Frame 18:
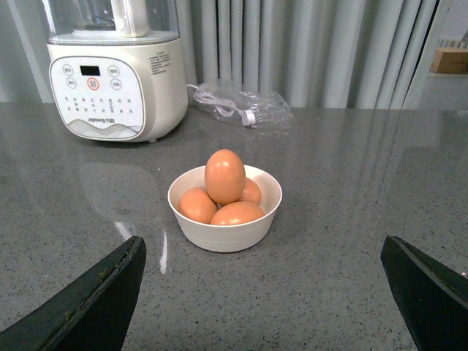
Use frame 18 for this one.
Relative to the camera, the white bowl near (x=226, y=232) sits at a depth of 10.3 inches.
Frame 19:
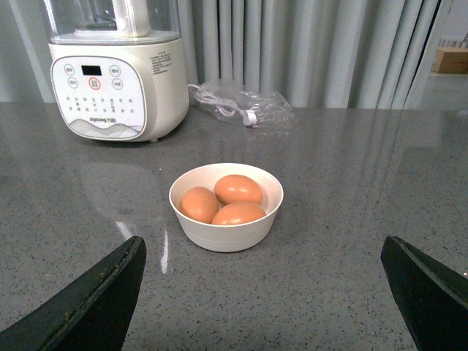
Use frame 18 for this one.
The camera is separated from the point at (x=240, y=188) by 11.6 inches.
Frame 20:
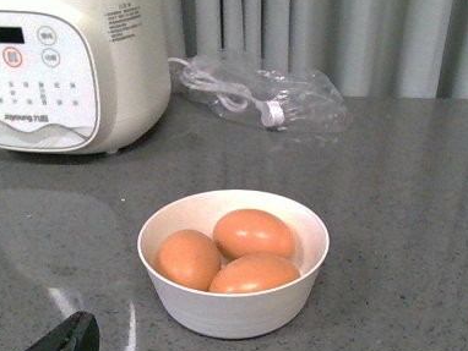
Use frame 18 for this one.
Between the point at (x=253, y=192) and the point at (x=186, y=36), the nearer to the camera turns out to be the point at (x=253, y=192).
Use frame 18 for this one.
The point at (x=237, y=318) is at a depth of 9.0 inches.
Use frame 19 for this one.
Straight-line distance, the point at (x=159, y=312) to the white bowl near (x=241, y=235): 3.7 inches.
